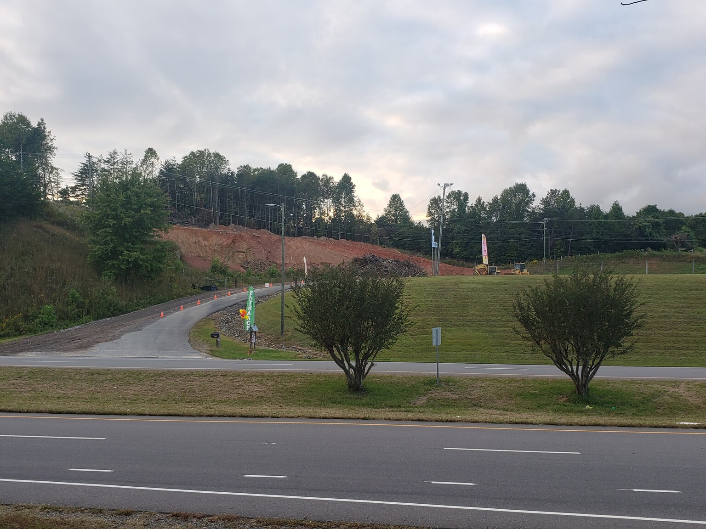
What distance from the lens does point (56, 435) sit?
1215 centimetres

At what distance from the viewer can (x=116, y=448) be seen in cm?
1082

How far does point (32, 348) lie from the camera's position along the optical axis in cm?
3305

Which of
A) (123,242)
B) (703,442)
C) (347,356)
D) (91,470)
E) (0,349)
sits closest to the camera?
(91,470)

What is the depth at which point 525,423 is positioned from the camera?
13759 millimetres

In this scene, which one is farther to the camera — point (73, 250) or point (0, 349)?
point (73, 250)

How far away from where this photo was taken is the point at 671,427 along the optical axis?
13304 millimetres

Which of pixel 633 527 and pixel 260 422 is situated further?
pixel 260 422

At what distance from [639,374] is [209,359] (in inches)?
810

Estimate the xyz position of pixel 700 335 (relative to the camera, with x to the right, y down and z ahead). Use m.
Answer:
(20.83, 4.27, 31.90)

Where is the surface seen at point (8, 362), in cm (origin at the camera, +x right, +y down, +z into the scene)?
(-1723, 489, 2705)

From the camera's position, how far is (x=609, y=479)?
869 centimetres

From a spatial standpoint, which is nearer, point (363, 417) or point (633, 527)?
point (633, 527)

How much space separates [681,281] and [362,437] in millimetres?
42007

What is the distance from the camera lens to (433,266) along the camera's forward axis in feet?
242

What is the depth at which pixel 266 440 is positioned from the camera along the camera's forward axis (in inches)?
453

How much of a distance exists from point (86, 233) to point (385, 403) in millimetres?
55023

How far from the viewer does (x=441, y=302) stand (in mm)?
41097

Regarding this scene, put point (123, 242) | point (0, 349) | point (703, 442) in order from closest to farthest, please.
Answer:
point (703, 442) → point (0, 349) → point (123, 242)

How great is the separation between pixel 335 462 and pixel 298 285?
1188 cm

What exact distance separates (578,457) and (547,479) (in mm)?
1800

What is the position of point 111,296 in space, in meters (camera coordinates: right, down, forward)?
(-21.52, 2.90, 48.21)

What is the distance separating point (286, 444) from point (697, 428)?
1024 centimetres
